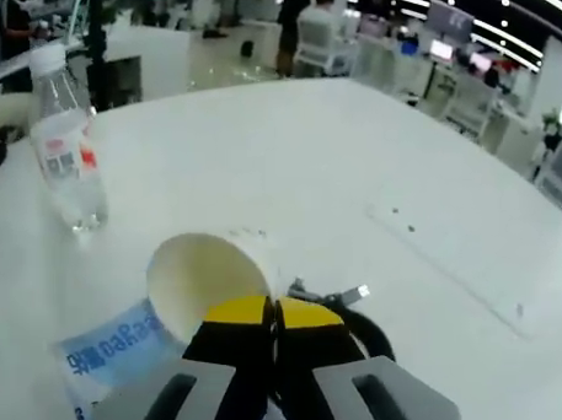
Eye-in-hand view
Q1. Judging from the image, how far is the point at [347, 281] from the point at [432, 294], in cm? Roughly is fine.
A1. Around 10 centimetres.

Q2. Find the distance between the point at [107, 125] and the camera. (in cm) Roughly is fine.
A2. Approximately 37 centimetres.

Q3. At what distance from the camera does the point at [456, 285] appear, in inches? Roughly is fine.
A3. It's about 9 inches away.

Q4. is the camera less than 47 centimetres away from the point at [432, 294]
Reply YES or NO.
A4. YES

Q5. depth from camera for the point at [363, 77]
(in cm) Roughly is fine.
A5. 259 centimetres from the camera.

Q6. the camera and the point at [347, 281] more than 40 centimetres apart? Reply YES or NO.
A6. NO

